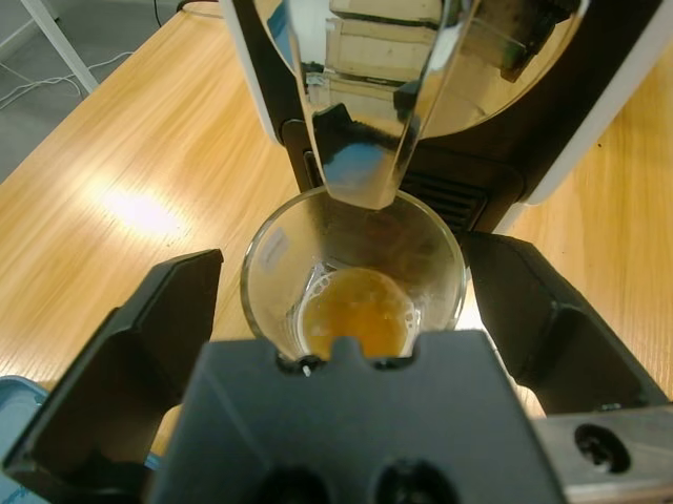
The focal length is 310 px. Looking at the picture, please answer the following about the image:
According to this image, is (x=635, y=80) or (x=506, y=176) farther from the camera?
(x=506, y=176)

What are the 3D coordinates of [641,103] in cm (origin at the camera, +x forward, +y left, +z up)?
(27.4, -27.2, 15.4)

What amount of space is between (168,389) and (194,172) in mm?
237

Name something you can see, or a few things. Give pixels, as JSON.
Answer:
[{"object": "glass", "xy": [352, 278]}]

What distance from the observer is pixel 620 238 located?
218 millimetres

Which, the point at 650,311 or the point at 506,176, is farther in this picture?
the point at 650,311

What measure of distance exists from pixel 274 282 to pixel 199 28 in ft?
1.36

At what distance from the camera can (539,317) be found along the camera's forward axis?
77 millimetres

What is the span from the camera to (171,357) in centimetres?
8.3

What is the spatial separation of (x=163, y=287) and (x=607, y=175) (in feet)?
1.02

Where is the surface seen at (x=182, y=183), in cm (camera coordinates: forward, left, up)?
(26.7, 13.8, 7.6)

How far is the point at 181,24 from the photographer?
14.84 inches

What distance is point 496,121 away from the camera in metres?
0.08

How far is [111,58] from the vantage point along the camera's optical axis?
5.049 ft

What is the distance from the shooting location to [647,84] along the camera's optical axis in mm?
285

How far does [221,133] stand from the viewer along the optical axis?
0.29m

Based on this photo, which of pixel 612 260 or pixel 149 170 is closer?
pixel 612 260

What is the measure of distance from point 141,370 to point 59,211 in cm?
27.8
